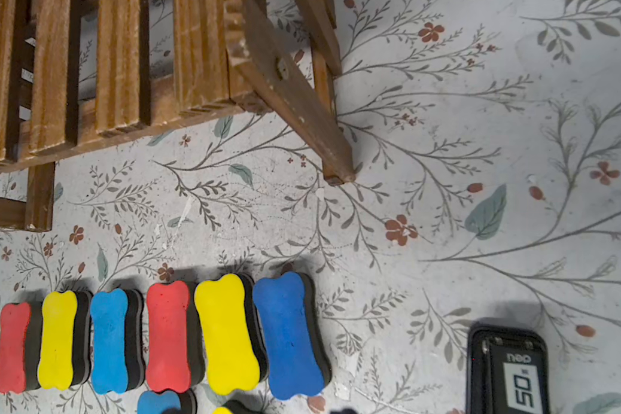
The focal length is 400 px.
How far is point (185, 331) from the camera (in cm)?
28.6
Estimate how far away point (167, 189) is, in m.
0.341
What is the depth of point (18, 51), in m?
0.211
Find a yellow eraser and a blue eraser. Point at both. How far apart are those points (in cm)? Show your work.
Yellow eraser: at (221, 298), depth ≈ 28.1 cm
Blue eraser: at (281, 295), depth ≈ 26.2 cm
Difference in the image plane ≈ 4.1 cm
Depth difference = 28.1 − 26.2 = 1.9 cm
Total distance = √(difference in the image plane² + depth difference²) = √(4.1² + 1.9²) = 4.5 cm
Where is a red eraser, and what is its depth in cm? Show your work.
Location: (173, 322)
Edge pixels: (148, 337), (200, 337)
Size in the image = 200 − 148 = 52 px
Real size ≈ 3.9 cm
Depth = focal length × real size ÷ size in the image = 400 × 3.9 ÷ 52 = 30.0 cm
